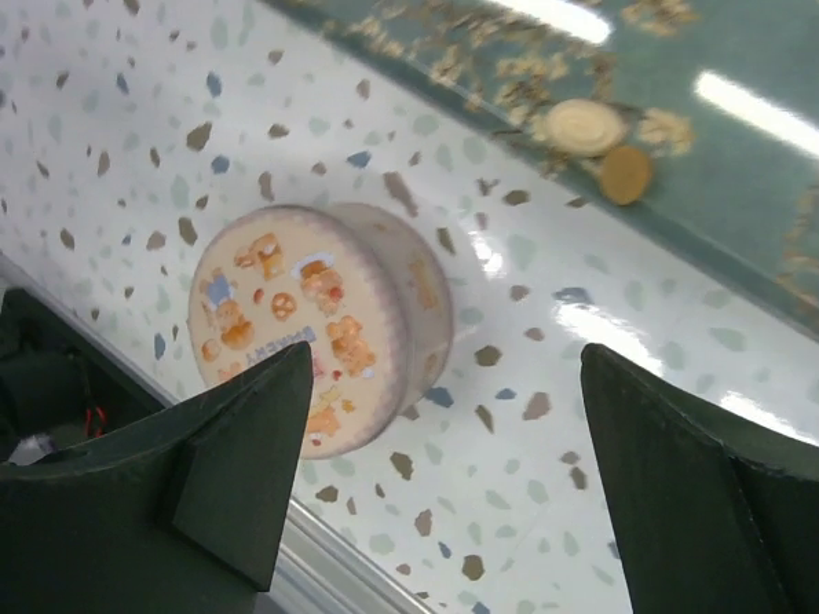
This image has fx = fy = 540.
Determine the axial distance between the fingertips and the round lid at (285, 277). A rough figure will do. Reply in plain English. Roughly 9cm ahead of the tips.
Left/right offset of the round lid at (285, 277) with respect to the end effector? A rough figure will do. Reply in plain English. For the round lid at (285, 277): 8cm to the left.
